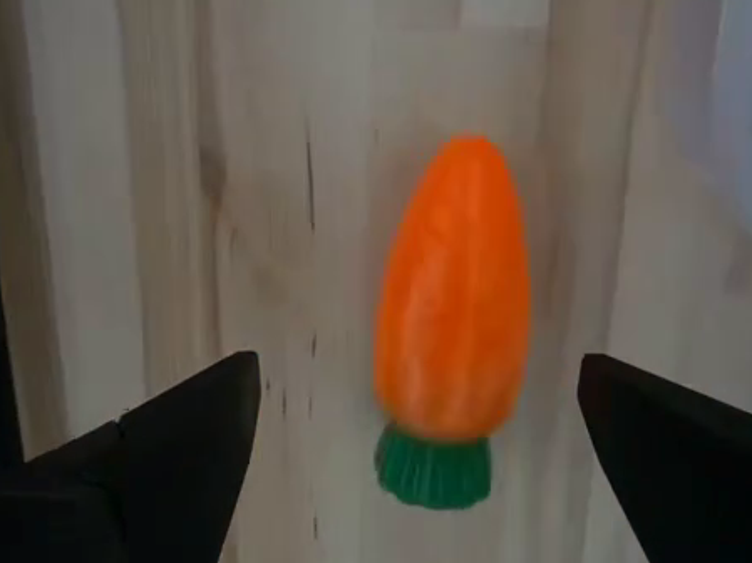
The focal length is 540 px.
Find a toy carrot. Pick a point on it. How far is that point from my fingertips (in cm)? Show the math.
Where the fingertips would meet: at (423, 383), depth ≈ 11.0 cm
Toy carrot: at (453, 319), depth ≈ 12.1 cm
Forward = object depth − fingertip depth = 12.1 − 11.0 = 1.1 cm
Right of the fingertips ≈ 0.8 cm
Down from the fingertips ≈ -1.2 cm
Total distance = √(forward² + right² + down²) = √(1.1² + 0.8² + (-1.2)²) = 1.8 cm
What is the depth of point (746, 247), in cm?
13.9
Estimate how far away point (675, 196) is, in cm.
13.6
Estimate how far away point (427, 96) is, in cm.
13.2
